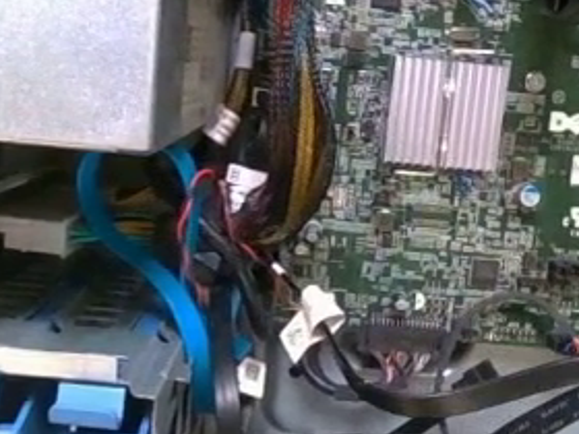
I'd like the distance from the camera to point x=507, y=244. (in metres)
Close to 0.325 metres.

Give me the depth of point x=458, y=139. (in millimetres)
That's 310 millimetres.

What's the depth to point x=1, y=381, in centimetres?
It's roughly 20.0 centimetres from the lens.

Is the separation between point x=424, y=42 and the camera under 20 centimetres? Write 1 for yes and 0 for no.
0

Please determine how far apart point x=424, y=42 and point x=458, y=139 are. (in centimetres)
Best guess: 3.9 centimetres.

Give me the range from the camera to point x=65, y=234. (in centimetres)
Roughly 24.5 centimetres from the viewpoint.

